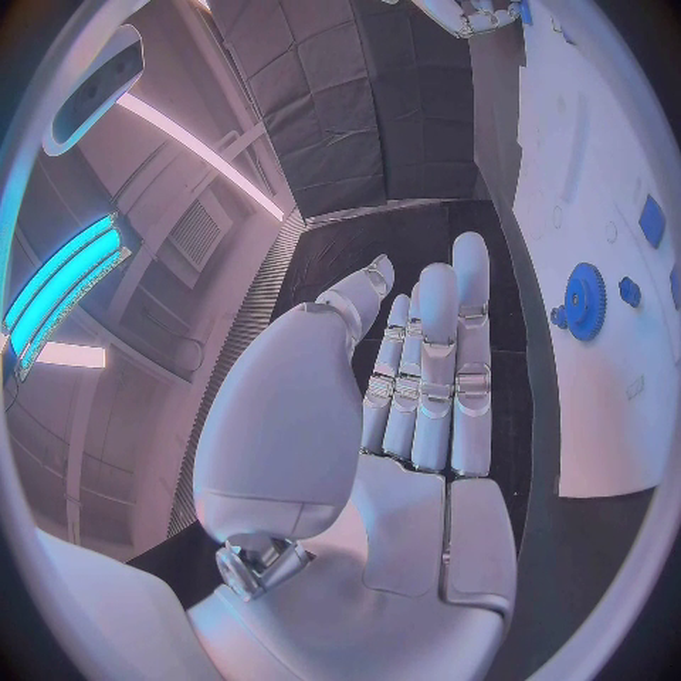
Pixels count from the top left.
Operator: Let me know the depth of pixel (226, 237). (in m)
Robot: 1.62
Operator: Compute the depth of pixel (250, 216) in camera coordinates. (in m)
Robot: 1.87
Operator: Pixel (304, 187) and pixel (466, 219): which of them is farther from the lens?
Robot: pixel (304, 187)
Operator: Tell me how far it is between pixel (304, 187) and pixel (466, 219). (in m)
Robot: 1.15
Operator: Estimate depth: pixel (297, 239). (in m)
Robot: 1.49
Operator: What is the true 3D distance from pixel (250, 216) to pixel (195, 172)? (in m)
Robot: 0.81
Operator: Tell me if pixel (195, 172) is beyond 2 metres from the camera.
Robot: nope
